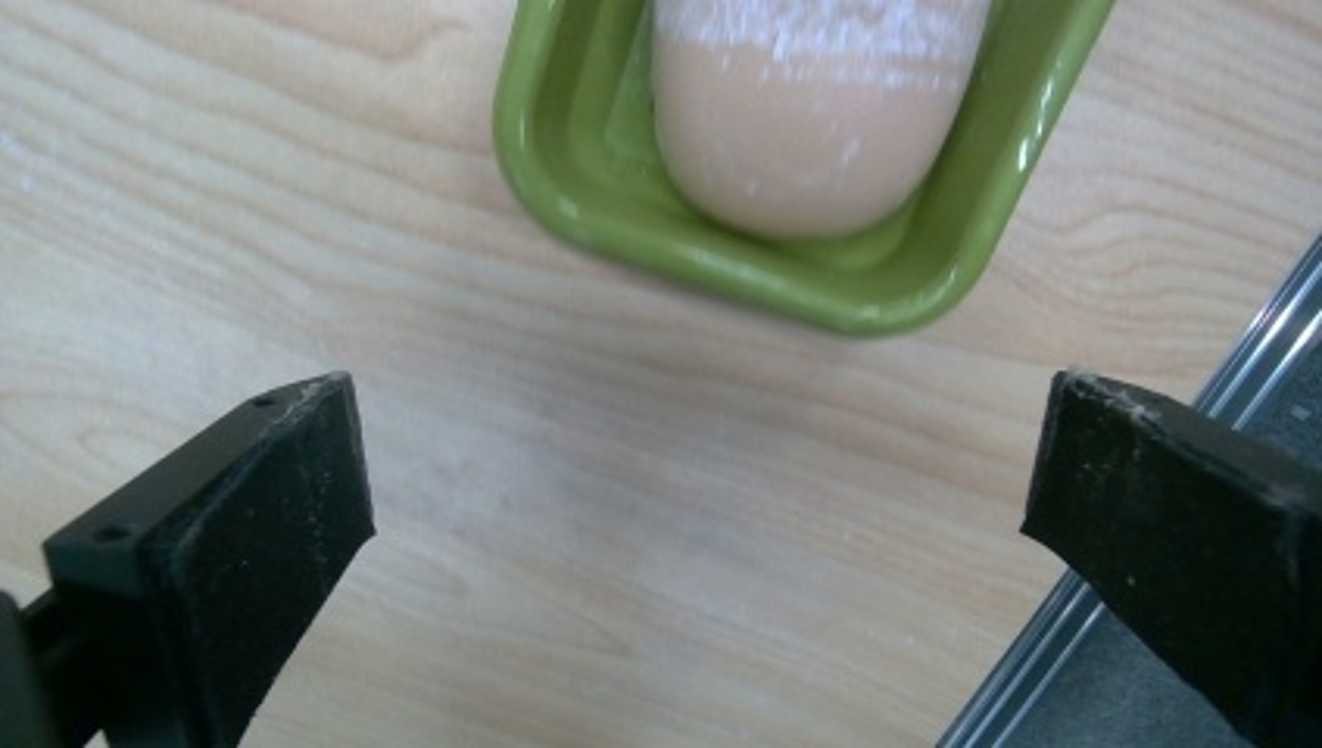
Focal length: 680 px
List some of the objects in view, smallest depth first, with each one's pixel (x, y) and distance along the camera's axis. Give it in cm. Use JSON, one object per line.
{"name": "beige rounded object", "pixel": [781, 119], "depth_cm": 10.6}
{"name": "green tray", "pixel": [575, 138], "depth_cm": 11.8}

